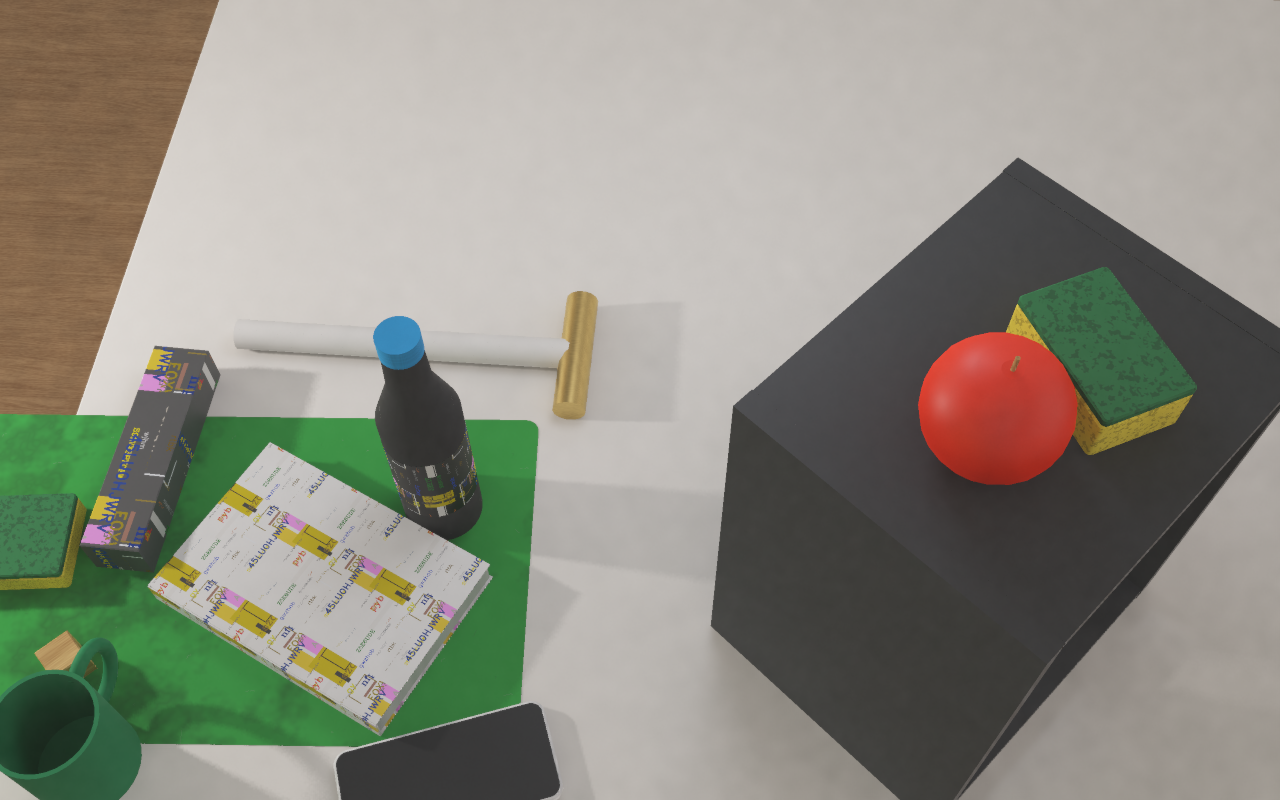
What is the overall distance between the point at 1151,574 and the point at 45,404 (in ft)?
5.372

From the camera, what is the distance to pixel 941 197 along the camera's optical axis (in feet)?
3.948

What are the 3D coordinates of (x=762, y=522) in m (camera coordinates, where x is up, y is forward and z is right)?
(-0.073, 0.794, 0.073)

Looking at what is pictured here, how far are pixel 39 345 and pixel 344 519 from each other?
4.188 feet

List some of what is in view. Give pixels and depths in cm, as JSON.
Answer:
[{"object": "box", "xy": [151, 460], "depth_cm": 101.8}, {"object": "phone", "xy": [458, 761], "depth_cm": 92.3}]

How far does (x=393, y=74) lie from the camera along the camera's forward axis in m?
1.290

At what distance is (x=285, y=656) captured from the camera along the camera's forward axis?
94.8 centimetres

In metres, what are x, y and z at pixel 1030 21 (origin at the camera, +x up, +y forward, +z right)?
(0.376, 1.325, 0.388)

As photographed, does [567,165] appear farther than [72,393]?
No

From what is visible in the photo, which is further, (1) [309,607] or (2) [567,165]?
(2) [567,165]

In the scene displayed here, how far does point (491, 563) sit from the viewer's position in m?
1.011

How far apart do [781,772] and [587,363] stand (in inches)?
14.08

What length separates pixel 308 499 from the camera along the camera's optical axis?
1.016 m

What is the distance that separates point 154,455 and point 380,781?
1.019 feet

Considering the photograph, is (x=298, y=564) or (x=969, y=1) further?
(x=969, y=1)

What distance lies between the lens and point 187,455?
3.447 feet

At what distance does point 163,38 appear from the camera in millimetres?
2418

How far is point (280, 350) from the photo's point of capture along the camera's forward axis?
3.626 ft
